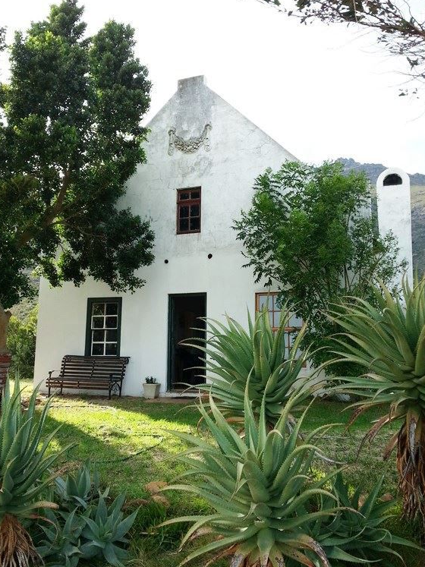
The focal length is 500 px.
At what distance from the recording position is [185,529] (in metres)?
3.69

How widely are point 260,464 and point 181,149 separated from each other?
1087 cm

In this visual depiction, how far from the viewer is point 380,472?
468 centimetres

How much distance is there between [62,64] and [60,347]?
6.78 m

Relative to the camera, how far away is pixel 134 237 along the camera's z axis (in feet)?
38.6

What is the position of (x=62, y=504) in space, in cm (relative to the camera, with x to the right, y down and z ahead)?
(-113, 166, 369)

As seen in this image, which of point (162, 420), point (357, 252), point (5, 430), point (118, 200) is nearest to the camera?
point (5, 430)

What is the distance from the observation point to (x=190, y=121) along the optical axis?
1243 cm

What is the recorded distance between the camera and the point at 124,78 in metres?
11.8

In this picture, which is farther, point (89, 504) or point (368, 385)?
point (89, 504)

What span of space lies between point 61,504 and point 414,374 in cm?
270

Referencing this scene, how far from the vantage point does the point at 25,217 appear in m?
9.56

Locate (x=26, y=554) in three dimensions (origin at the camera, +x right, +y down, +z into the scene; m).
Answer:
(-1.17, 1.71, 3.08)

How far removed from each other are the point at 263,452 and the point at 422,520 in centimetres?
162

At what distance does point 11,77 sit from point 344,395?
928 cm

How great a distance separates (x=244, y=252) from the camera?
37.0 ft

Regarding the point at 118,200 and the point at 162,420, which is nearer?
the point at 162,420

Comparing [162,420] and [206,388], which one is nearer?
[206,388]

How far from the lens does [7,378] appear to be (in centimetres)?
371

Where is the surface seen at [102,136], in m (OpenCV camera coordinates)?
(-2.43, -3.24, 10.93)

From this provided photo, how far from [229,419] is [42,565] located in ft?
5.02

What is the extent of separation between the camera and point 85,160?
10.5m

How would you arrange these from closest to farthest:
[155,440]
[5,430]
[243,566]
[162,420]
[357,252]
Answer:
[243,566] < [5,430] < [155,440] < [162,420] < [357,252]
